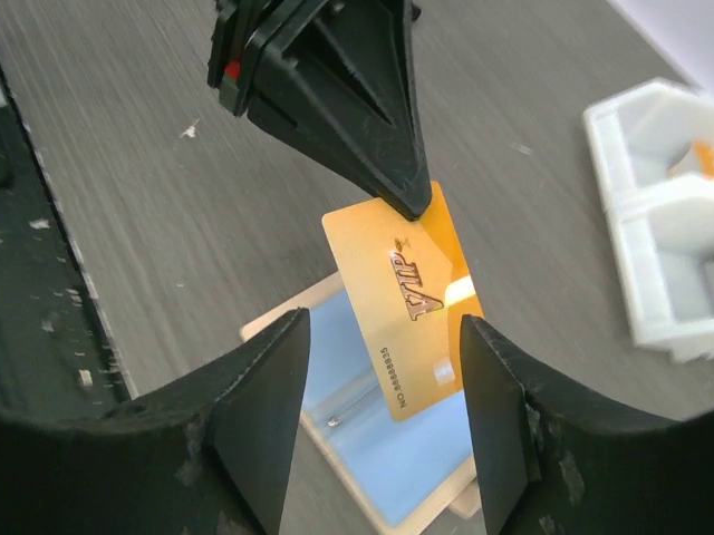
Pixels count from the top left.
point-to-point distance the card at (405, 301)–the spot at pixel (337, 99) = 79 millimeters.
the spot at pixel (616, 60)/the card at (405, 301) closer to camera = The card at (405, 301).
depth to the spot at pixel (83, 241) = 314 millimeters.
